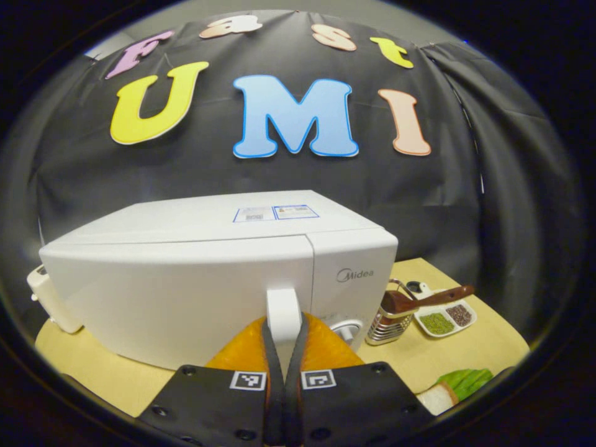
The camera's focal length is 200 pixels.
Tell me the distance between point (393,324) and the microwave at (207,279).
About 29.6 centimeters apart.
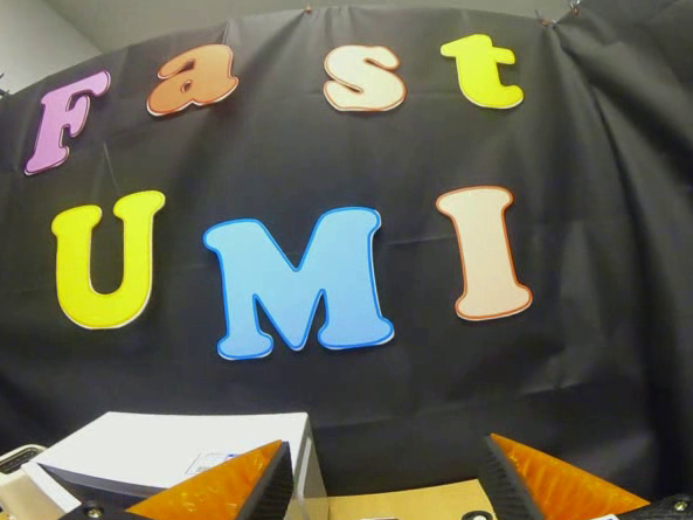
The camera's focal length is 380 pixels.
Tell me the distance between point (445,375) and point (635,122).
About 77.3 centimeters apart.
